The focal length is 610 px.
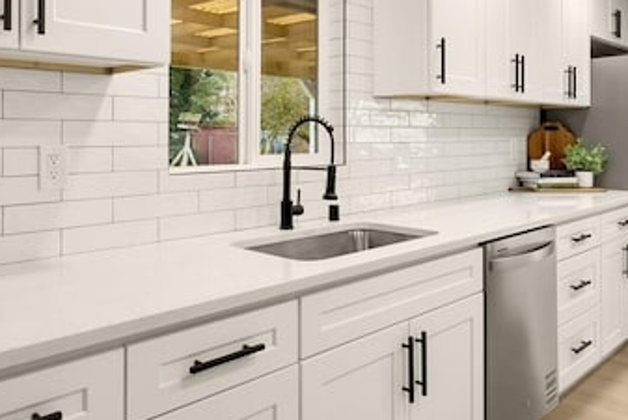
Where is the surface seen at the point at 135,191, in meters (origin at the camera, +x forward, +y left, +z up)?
(1.95, 0.57, 0.07)

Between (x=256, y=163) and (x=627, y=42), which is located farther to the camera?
(x=627, y=42)

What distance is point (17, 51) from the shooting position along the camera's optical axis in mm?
1345

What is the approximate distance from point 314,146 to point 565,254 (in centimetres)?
123

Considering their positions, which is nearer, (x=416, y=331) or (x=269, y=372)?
(x=269, y=372)

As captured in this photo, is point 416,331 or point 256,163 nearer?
point 416,331

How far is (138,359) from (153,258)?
1.92ft

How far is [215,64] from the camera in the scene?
2318 millimetres

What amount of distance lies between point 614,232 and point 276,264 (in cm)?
235

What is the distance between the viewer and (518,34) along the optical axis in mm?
3155

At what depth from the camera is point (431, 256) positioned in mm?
1961

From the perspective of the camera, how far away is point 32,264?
1695mm

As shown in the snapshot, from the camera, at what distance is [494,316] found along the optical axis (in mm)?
2268

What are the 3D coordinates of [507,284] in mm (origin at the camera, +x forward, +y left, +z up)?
(2316, -723, -268)

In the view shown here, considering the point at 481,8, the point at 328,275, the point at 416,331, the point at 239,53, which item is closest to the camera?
the point at 328,275

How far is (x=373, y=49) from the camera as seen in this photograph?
9.00ft

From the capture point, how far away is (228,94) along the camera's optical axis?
2.37 m

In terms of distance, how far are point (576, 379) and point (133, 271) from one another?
88.8 inches

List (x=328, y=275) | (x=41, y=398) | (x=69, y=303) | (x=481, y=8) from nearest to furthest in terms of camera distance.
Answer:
(x=41, y=398)
(x=69, y=303)
(x=328, y=275)
(x=481, y=8)

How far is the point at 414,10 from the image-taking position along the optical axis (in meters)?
2.58

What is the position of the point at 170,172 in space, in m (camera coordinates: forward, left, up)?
(2.05, 0.48, 0.13)

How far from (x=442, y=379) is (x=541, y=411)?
2.49 ft

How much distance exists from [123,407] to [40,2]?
889mm
